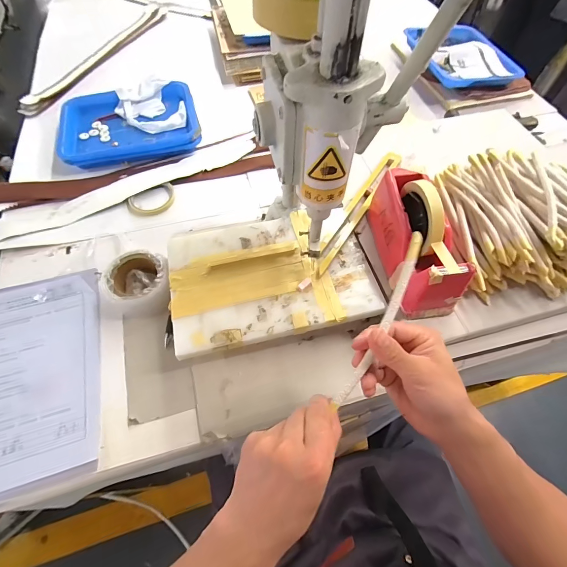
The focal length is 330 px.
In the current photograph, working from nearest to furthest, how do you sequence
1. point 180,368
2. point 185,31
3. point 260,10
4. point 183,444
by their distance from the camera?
point 260,10 → point 183,444 → point 180,368 → point 185,31

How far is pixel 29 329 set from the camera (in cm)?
50.2

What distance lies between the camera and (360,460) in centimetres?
62.8

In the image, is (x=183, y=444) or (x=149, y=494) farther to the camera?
(x=149, y=494)

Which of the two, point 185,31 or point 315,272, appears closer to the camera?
point 315,272

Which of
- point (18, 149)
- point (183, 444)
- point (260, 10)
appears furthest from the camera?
point (18, 149)

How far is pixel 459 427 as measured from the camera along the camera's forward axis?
29.1cm

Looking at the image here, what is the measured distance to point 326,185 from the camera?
0.348m

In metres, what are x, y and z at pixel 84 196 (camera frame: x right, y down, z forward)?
(-0.383, -0.166, 0.631)

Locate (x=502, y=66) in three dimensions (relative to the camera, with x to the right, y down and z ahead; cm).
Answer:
(52.7, -52.1, 79.2)

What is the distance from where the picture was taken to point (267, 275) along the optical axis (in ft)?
1.606

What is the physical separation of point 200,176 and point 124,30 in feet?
2.056

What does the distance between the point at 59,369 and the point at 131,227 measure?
0.882 ft

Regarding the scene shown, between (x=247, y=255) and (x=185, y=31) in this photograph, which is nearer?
(x=247, y=255)

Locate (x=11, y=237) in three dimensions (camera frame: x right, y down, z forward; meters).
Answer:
(-0.472, -0.080, 0.570)

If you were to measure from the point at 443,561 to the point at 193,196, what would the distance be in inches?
28.52

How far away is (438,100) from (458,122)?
0.562 ft

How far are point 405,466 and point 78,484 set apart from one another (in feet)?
1.727

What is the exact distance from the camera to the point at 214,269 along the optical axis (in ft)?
1.607

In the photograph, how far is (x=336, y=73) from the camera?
26.2 centimetres

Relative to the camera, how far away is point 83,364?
1.557ft

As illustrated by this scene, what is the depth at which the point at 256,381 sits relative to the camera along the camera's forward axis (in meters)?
0.473

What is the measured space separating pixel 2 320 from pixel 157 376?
26.6 centimetres
